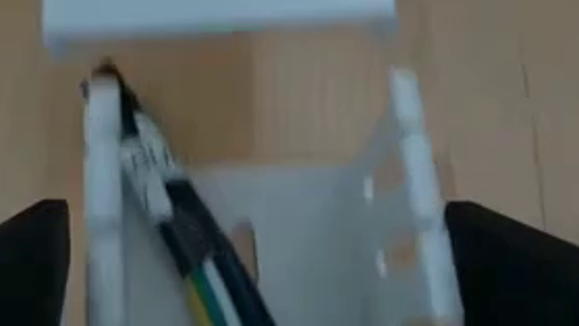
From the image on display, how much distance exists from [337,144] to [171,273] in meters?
0.046

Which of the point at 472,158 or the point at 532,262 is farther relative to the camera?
the point at 472,158

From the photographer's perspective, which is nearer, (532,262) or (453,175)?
(532,262)

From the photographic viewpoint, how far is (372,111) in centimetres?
15.2

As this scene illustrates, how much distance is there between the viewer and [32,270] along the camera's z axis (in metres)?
0.085

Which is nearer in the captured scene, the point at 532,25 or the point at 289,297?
the point at 289,297

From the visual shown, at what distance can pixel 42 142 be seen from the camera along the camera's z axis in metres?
0.138

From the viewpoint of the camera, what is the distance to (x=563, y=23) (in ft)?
0.551

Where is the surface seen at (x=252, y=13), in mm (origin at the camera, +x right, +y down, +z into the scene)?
(-6, -22, 97)

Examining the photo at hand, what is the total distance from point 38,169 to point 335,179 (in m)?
0.062

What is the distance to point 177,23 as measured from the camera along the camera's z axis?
95 millimetres

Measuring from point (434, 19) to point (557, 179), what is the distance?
45mm

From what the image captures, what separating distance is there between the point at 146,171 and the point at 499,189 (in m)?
0.076

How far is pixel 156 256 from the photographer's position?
0.128 meters

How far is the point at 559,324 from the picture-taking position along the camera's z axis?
0.278 ft

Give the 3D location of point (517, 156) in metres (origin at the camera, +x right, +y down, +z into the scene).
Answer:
(0.049, -0.002, 0.155)

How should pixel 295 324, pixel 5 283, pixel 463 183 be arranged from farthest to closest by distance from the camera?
pixel 463 183, pixel 295 324, pixel 5 283

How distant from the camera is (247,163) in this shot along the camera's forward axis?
143mm

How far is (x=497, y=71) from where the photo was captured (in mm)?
161

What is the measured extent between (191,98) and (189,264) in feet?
0.133

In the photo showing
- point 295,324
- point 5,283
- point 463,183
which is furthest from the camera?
point 463,183

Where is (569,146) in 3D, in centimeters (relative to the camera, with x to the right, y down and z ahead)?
(6.1, -0.4, 15.8)

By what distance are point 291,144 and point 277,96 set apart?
0.012 m
